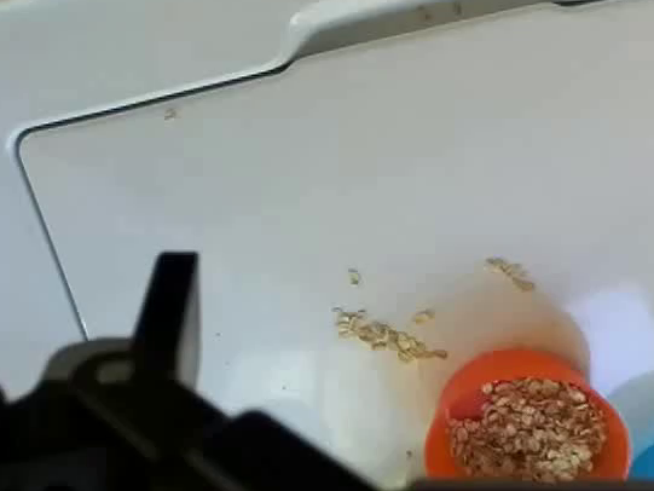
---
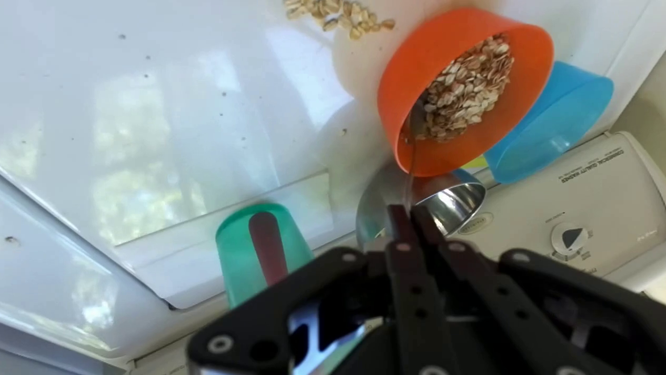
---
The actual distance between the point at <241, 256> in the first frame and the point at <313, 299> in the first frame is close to 5 cm.
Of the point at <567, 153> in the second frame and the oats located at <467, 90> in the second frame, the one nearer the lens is the oats located at <467, 90> in the second frame.
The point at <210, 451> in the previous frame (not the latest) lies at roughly 9 cm from the camera.
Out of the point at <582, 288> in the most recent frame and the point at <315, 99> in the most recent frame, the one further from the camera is the point at <315, 99> in the most recent frame.
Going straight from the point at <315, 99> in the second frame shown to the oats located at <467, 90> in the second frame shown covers 11 cm.
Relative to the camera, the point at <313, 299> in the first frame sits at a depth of 56 cm.
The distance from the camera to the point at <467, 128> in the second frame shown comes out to 30 cm.
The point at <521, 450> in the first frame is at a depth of 57 cm.
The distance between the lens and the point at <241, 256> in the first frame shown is 55 cm.
